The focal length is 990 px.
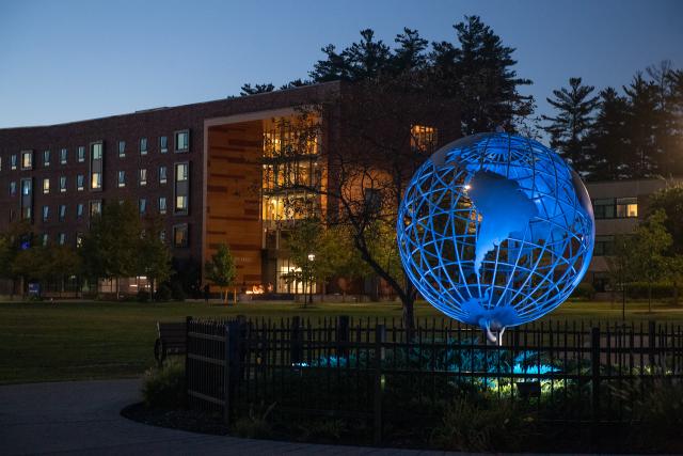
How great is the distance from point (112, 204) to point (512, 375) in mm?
70444

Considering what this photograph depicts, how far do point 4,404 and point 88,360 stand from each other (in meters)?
8.84

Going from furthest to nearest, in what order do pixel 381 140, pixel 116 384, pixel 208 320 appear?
pixel 381 140
pixel 116 384
pixel 208 320

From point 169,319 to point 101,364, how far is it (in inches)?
861

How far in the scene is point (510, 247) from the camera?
14469 millimetres

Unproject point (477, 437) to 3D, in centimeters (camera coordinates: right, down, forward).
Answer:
(148, 228, 1078)

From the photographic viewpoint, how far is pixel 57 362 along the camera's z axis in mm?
22828

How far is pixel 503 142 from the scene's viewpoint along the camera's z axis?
14.3 meters

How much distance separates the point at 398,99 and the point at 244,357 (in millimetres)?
14779

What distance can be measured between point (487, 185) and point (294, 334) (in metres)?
3.46

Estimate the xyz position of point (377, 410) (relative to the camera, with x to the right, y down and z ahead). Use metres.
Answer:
(0.41, 2.09, 11.34)

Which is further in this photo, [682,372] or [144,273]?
[144,273]

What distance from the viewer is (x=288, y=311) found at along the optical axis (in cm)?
5634

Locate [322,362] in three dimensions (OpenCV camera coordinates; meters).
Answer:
(-0.26, 1.84, 13.57)

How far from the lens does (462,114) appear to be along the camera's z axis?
1196 inches

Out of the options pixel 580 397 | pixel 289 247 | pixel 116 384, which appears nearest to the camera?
pixel 580 397

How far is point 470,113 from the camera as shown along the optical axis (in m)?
30.6

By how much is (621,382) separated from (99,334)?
24461 mm

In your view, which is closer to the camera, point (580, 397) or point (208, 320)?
point (580, 397)

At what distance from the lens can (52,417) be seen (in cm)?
1326

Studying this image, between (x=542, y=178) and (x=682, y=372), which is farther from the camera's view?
(x=542, y=178)

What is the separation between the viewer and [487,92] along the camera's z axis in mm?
28625

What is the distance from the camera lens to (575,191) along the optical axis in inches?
555
